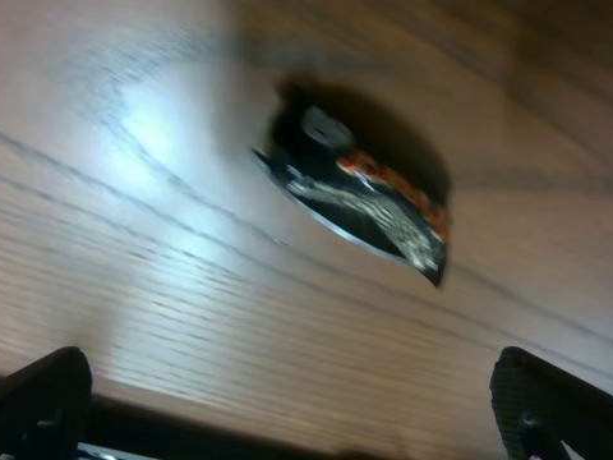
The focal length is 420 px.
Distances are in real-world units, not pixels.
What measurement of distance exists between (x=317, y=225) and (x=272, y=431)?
0.442ft

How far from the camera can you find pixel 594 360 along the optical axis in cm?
21.0

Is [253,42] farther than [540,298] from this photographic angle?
No

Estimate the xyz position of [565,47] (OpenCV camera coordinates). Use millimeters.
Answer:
(82, -58, 134)

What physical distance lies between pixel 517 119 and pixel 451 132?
0.023 meters

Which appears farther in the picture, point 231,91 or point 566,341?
point 566,341

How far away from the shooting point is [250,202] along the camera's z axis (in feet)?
0.515

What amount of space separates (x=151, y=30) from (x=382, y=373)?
180 millimetres

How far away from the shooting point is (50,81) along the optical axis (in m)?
0.131

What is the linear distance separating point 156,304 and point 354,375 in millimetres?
103

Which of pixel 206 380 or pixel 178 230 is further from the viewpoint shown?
pixel 206 380

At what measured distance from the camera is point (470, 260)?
0.575 feet

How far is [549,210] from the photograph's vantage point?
0.539ft

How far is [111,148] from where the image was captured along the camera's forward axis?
14.4 centimetres

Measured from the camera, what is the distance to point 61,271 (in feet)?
0.556

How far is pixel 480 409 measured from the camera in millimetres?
227

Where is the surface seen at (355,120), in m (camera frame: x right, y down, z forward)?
(0.017, -0.037, 0.143)
